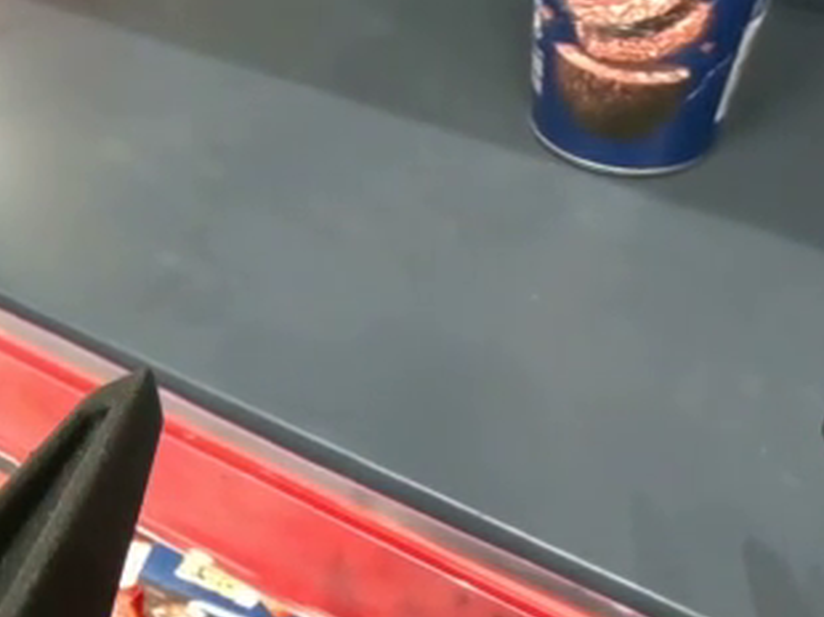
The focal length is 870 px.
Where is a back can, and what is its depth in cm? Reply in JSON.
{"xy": [649, 17], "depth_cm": 23.9}
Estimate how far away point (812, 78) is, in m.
0.30
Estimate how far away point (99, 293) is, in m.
0.24
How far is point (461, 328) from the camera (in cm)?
23.5
